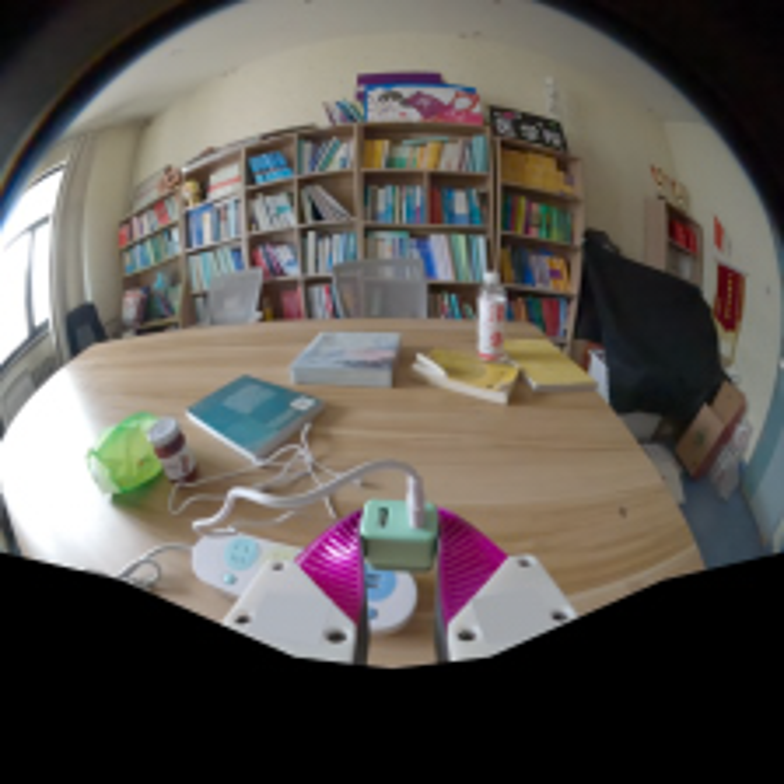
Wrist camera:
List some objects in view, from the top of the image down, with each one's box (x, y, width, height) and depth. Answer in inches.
- wooden bookshelf: [161, 122, 423, 224]; 62.1 in
- wooden bookshelf: [494, 136, 90, 218]; 61.0 in
- yellow book: [550, 256, 20, 34]; 68.4 in
- gray chair: [332, 259, 95, 59]; 57.8 in
- gray chair: [206, 270, 56, 56]; 72.0 in
- clear plastic bottle: [476, 273, 32, 87]; 24.0 in
- gray book: [290, 332, 109, 56]; 25.0 in
- yellow book: [504, 340, 91, 52]; 25.0 in
- yellow book: [413, 350, 105, 56]; 23.9 in
- cardboard box: [588, 350, 74, 91]; 55.6 in
- teal book: [186, 374, 140, 84]; 19.1 in
- brown jar: [147, 416, 49, 67]; 13.4 in
- white power strip: [192, 536, 224, 98]; 9.3 in

